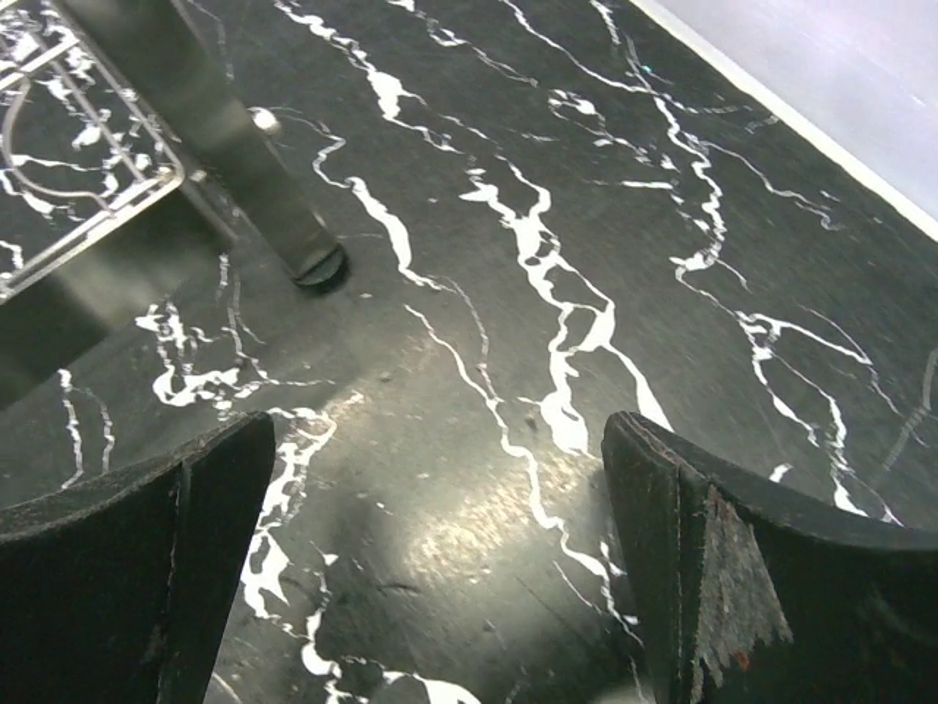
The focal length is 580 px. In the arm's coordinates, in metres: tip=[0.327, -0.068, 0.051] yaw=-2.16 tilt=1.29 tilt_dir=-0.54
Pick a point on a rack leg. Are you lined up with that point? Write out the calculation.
Rack leg: pixel (144, 37)
Going straight down, the gripper lands at: (460, 457)
Gap right in the image: about -0.053 m
Gap up in the image: about 0.067 m
Image right, in the arm's axes = (cos(yaw), sin(yaw)) = (cos(-2.16), sin(-2.16)) = (-0.556, -0.831)
Image up, in the arm's axes = (-sin(yaw), cos(yaw)) = (0.831, -0.556)
Move = gap right * image right + gap up * image up = -0.053 * (-0.556, -0.831) + 0.067 * (0.831, -0.556) = (0.085, 0.007) m
Target = tip + move = (0.327, -0.068) + (0.085, 0.007) = (0.412, -0.061) m
Distance to move = sqrt(0.085^2 + 0.007^2) = 0.085 m
Lined up (within 0.02 m)? 0.085 >= 0.02, so no
